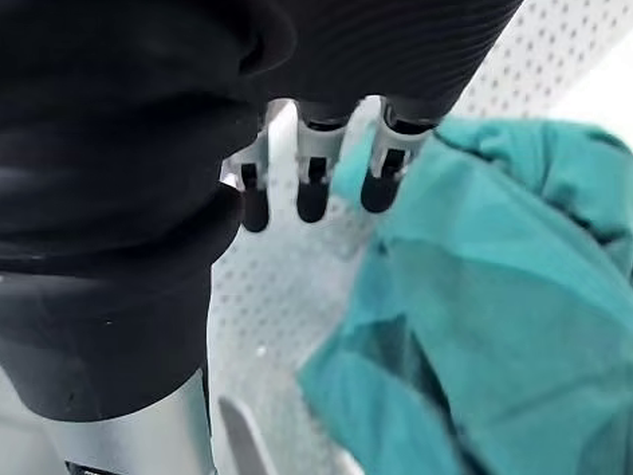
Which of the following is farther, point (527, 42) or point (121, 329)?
point (527, 42)

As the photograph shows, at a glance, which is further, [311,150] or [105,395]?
[311,150]

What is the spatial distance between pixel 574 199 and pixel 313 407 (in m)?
0.189

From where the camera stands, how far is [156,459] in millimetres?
70

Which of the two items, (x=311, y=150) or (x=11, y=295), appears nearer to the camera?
(x=11, y=295)

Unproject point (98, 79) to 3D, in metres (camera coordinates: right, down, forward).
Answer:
(-0.022, -0.016, 0.041)

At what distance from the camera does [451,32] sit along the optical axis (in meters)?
0.080

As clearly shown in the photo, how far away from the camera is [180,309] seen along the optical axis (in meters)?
0.065

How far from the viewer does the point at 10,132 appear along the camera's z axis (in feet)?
0.133

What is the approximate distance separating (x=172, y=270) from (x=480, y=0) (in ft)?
0.224

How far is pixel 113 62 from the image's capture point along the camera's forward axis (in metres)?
0.040

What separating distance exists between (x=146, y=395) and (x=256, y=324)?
0.190m

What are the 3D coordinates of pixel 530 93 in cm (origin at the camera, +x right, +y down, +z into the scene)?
(13.1, -8.8, 26.0)

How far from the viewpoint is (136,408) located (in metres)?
0.065

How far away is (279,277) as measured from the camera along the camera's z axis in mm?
245

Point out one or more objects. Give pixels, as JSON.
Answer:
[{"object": "cloth", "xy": [512, 307]}]

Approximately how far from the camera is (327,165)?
17.3 centimetres

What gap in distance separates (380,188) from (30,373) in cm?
13.8
